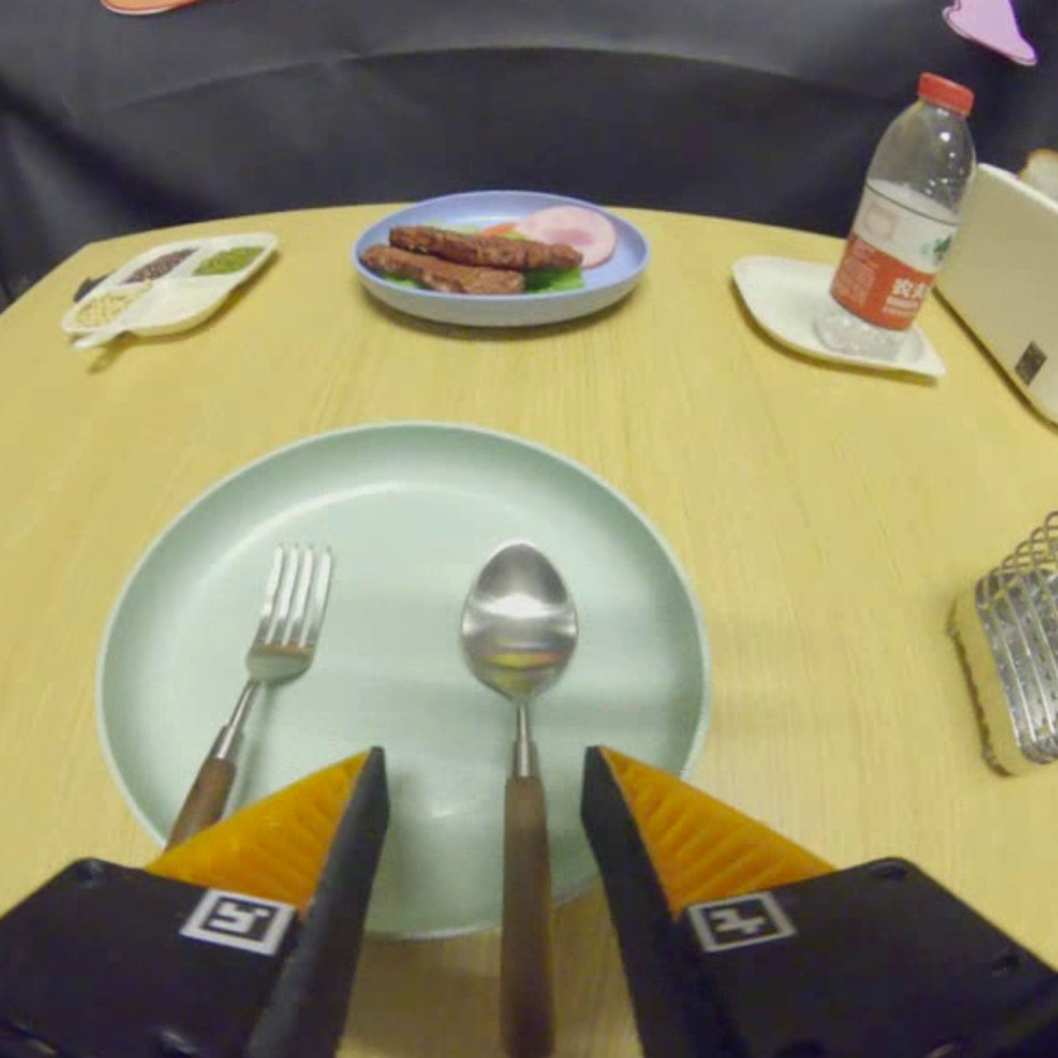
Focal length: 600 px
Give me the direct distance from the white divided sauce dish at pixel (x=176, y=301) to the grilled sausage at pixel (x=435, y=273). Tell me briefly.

I get 0.201 meters.

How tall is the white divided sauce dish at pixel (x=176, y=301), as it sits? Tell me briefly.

I'd say 0.021 meters.

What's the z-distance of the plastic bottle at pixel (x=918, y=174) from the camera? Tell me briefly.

0.204 meters.

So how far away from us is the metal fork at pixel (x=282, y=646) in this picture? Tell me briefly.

0.195 meters, roughly.

